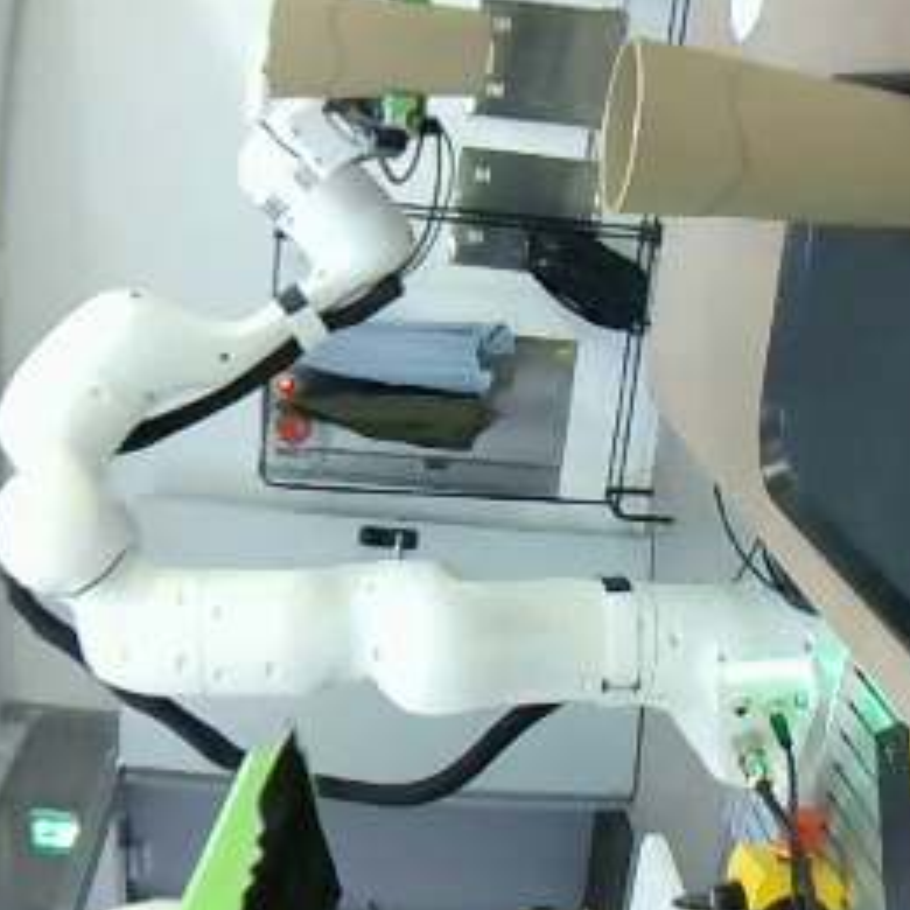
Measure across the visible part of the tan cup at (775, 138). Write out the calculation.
Physical size ≈ 7.0 cm
Edge pixels: (767, 219), (782, 73)
Apparent size = sqrt((782 - 767)^2 + (219 - 73)^2) = 147 px
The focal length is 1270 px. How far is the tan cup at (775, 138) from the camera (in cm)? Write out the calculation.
Distance from the camera = focal length * physical size / apparent size = 1270 * 7.0 / 147 = 60.5 cm
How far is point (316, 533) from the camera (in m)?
4.366
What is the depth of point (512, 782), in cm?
484.2
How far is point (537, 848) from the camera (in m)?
5.061
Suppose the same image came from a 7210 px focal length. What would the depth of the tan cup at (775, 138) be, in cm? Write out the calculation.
Distance from the camera = focal length * physical size / apparent size = 7210 * 7.0 / 147 = 343.3 cm
